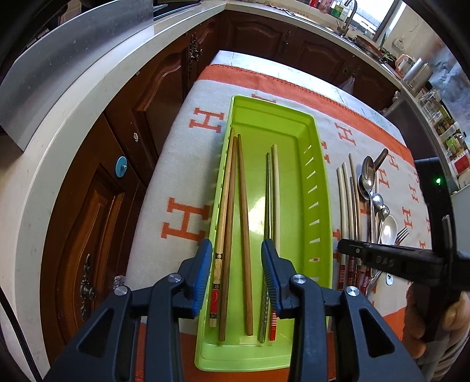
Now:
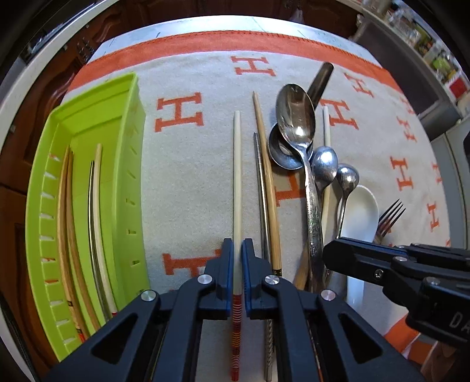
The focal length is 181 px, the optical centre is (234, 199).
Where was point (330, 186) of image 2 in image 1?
[378, 212]
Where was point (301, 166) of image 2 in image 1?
[368, 199]
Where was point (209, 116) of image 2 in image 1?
[331, 159]
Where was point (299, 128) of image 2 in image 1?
[369, 181]
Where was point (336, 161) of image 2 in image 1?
[382, 201]
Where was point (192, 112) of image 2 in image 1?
[324, 153]
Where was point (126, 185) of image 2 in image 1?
[316, 180]
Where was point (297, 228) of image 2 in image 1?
[365, 228]
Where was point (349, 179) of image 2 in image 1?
[385, 211]
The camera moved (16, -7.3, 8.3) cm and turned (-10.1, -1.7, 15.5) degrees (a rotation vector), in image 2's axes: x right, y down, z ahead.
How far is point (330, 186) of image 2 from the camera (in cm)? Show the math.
Match in image 1: (378, 212)
Lens distortion: too large to triangulate
Depth by eye ≈ 14.2 cm
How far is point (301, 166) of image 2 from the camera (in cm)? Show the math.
Match in image 1: (368, 199)
Lens distortion: too large to triangulate
Depth by eye ≈ 13.8 cm
